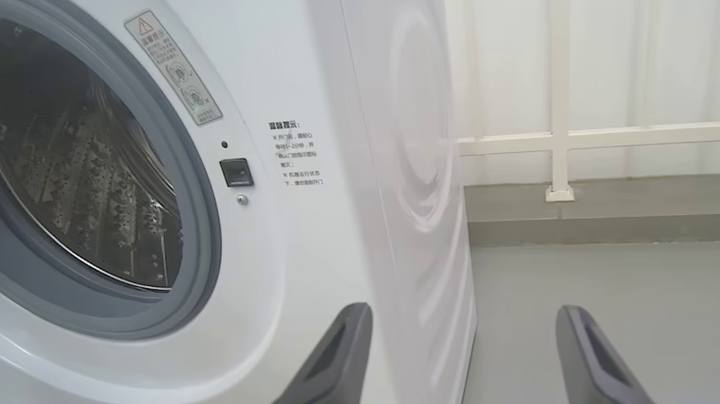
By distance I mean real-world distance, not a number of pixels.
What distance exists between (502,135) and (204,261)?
89.9 centimetres

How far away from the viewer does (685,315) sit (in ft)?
2.392

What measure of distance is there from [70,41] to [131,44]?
4.6 centimetres

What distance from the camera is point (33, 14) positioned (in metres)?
0.384

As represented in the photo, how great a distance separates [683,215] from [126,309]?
104.1 centimetres

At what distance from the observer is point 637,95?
1.030 m

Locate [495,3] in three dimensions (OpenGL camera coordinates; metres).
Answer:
(0.297, 0.435, -1.063)

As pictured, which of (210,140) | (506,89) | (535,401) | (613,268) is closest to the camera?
(210,140)

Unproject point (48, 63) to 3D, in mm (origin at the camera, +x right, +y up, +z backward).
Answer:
(-318, 139, -568)

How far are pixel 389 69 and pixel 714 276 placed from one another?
0.822m

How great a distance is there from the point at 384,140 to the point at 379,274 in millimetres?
111

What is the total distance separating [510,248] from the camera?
3.597 feet

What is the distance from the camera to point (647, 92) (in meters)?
1.019

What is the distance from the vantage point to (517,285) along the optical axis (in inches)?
36.93

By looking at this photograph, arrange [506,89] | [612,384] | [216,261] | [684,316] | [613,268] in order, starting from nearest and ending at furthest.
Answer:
[612,384]
[216,261]
[684,316]
[613,268]
[506,89]

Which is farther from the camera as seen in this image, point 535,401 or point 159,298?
point 535,401

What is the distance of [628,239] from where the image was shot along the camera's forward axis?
0.994 m

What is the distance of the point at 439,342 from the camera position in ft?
1.768

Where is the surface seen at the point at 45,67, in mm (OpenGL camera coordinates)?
(-321, 135, -567)

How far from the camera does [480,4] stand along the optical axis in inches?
42.29

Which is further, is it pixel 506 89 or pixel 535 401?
pixel 506 89

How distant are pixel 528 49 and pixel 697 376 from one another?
2.553 ft

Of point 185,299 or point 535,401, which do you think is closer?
point 185,299
